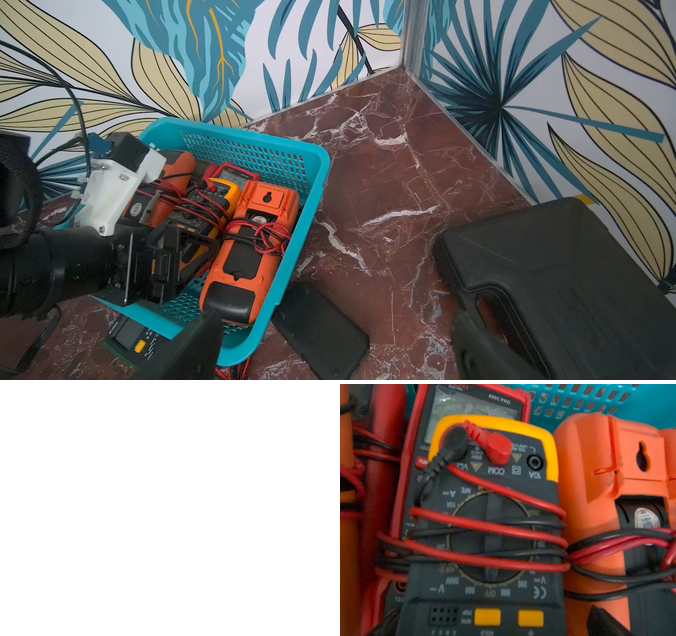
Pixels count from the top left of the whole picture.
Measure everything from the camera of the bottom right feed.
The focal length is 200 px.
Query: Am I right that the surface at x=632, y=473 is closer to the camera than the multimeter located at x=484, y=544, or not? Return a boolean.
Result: False
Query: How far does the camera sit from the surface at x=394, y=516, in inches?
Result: Approx. 4.6 inches
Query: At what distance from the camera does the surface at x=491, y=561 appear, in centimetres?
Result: Approx. 7.5 centimetres
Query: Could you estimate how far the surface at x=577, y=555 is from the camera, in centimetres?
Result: Approx. 10.2 centimetres
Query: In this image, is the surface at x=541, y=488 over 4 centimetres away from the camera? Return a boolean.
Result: True
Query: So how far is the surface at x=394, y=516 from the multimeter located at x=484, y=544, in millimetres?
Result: Approx. 71 millimetres
